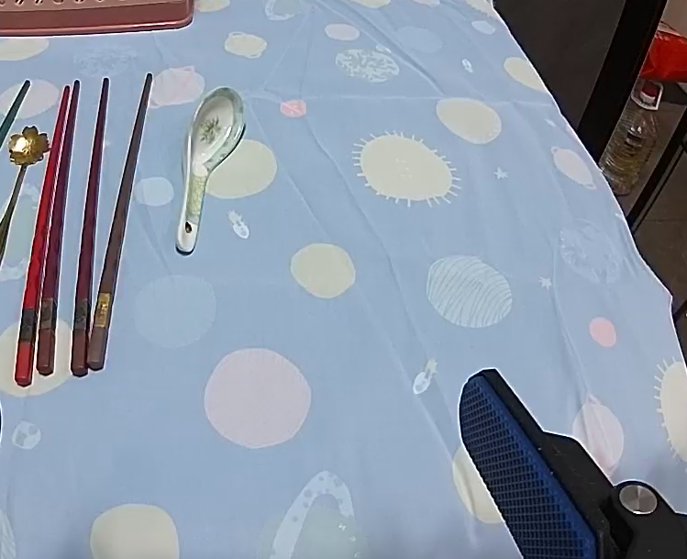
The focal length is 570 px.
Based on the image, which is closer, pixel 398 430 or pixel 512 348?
pixel 398 430

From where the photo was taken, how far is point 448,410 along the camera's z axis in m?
0.26

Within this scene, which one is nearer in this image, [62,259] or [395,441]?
[395,441]

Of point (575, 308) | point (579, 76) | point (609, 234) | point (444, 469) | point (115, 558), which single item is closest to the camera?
point (115, 558)

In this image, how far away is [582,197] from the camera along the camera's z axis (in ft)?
1.22

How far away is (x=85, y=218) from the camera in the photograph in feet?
0.95

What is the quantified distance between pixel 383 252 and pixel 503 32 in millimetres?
332

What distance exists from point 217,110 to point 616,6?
108.8 cm

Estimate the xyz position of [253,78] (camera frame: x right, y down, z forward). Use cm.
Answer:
(-6.3, -14.6, 39.3)

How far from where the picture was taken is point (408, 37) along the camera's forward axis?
46.7cm

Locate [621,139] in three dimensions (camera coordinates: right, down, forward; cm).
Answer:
(78.6, -35.7, 141.3)

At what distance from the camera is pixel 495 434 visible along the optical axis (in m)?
0.10

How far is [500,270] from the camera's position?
0.32 m

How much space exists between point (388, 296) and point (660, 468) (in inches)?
7.09

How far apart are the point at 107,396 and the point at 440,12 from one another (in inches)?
18.39

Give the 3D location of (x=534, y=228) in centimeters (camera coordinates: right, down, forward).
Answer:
(12.1, -3.0, 34.3)

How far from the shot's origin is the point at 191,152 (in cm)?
33.0

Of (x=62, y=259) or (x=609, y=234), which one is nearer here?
(x=62, y=259)

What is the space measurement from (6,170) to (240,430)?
0.22m

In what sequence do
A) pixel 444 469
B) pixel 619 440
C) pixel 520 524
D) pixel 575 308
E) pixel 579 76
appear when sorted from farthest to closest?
1. pixel 579 76
2. pixel 575 308
3. pixel 619 440
4. pixel 444 469
5. pixel 520 524

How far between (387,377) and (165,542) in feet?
0.40

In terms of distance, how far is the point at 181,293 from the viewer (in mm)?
273

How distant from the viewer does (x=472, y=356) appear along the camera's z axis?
0.28 metres
